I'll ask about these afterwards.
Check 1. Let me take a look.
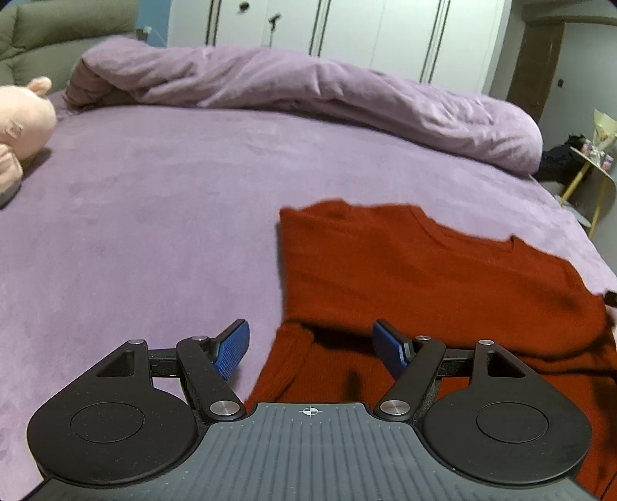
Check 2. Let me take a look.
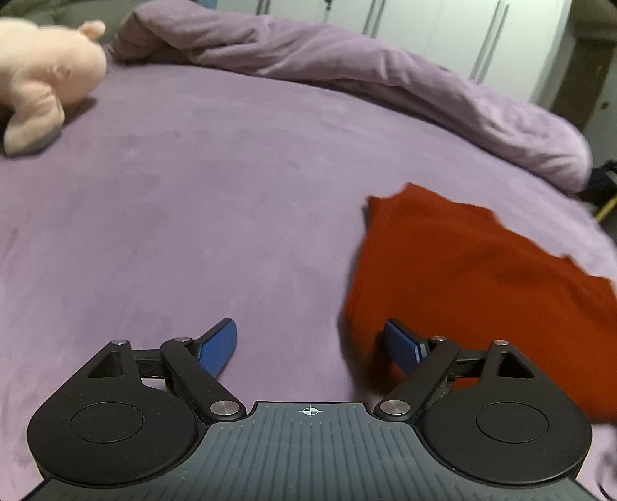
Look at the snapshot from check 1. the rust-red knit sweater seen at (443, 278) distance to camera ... 10.0 inches
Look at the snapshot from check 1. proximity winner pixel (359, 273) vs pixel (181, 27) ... Pixel (359, 273)
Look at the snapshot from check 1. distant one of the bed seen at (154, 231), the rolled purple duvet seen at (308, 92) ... The rolled purple duvet
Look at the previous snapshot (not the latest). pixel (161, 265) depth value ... 9.1 inches
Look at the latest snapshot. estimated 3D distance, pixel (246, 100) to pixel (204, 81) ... 6.7 inches
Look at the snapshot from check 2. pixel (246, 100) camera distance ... 18.4 inches
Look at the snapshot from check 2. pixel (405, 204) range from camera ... 10.5 inches
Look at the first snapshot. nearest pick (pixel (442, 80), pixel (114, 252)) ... Pixel (114, 252)
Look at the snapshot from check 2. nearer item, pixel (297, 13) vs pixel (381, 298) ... Pixel (381, 298)
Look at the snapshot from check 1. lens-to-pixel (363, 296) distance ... 8.4 inches
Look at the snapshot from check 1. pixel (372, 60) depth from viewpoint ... 64.3 inches
